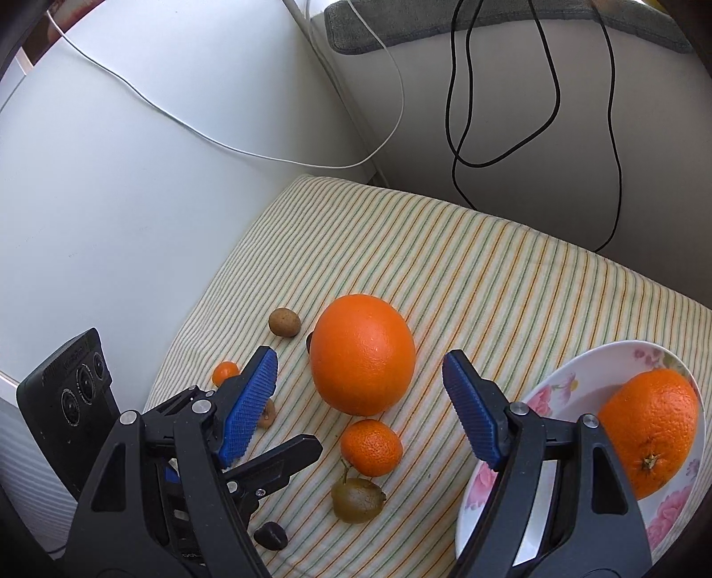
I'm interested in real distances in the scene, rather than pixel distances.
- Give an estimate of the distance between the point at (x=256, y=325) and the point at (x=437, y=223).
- Somewhere around 19.0 cm.
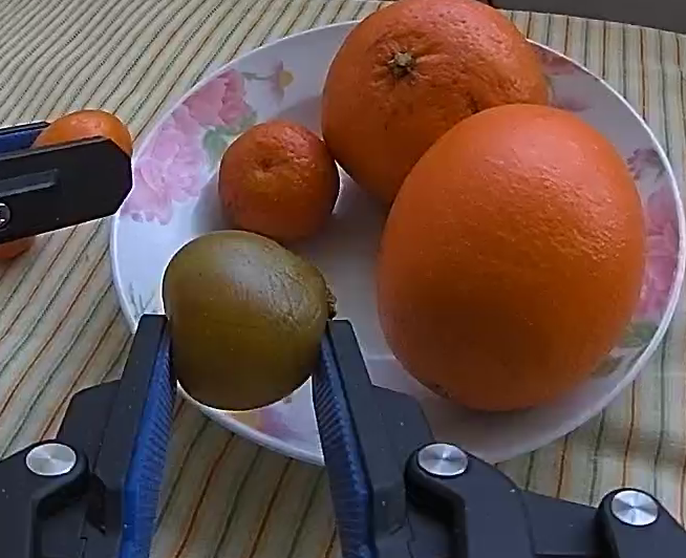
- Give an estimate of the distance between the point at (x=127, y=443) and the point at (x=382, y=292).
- Somewhere around 7.8 cm.
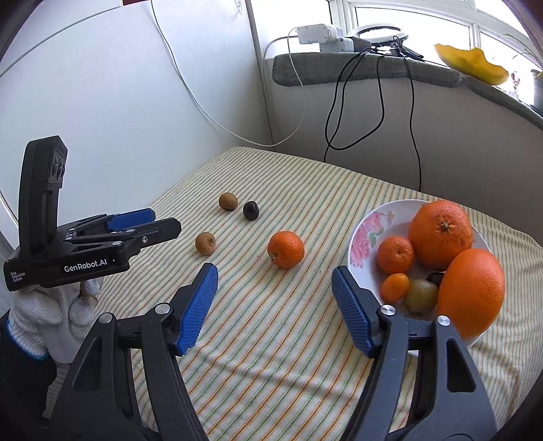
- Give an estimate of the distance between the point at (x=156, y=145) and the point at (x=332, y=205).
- Somewhere around 31.9 cm.
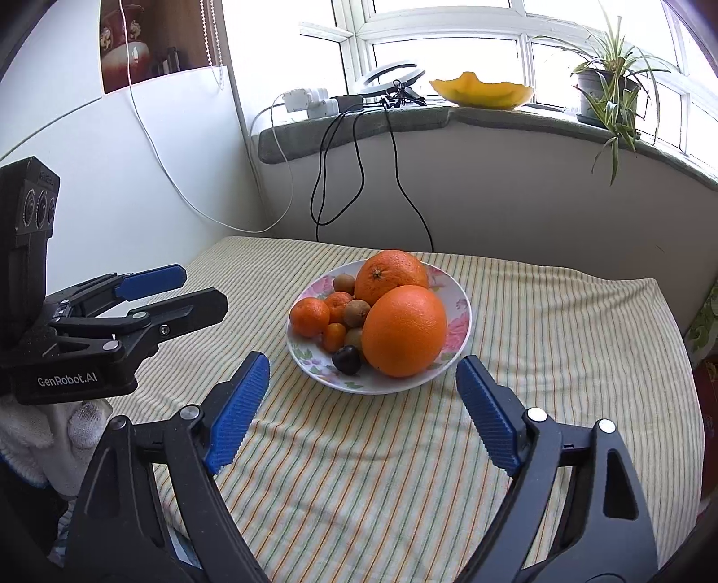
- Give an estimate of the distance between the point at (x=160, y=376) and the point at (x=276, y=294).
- Somewhere around 19.2 cm.
